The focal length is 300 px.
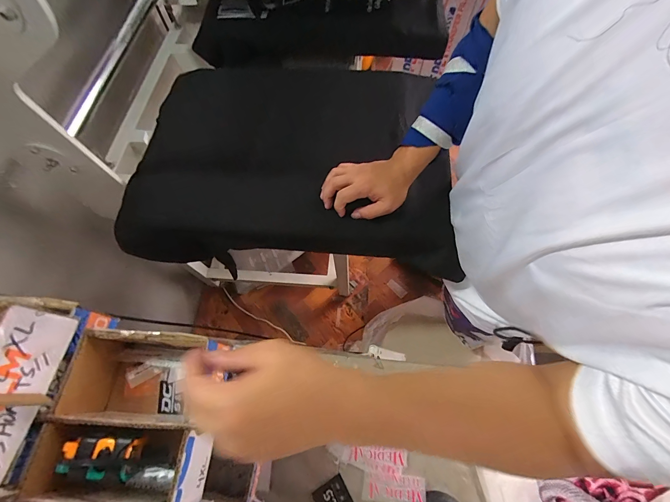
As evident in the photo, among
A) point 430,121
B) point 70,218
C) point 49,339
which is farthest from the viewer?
point 70,218

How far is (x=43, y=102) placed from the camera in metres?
0.851

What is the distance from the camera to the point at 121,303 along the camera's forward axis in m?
1.083

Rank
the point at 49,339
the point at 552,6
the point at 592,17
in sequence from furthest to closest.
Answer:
1. the point at 49,339
2. the point at 552,6
3. the point at 592,17

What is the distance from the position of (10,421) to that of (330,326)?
44.24 inches

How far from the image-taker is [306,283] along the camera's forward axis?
3.896 feet

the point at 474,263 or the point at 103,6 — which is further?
the point at 103,6

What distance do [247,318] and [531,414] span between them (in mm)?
1303

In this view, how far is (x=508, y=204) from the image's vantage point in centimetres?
28.0

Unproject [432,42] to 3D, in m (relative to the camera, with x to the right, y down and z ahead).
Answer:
(0.243, -0.519, 0.743)

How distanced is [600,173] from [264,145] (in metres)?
0.598

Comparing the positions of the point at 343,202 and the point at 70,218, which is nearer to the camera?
the point at 343,202

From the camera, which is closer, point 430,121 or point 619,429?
point 619,429

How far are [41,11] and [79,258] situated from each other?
2.165ft

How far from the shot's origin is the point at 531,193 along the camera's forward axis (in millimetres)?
243

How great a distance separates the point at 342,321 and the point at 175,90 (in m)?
1.031

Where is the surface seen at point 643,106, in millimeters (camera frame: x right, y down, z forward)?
(163, -76, 157)

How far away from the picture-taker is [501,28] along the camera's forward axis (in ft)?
0.825

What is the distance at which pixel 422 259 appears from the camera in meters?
0.507

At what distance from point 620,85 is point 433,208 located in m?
0.326

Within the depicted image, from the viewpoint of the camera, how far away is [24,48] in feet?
1.180

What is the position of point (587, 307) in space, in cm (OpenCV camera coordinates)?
(17.8, 4.0, 21.0)

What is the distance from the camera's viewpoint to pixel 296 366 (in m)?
0.212
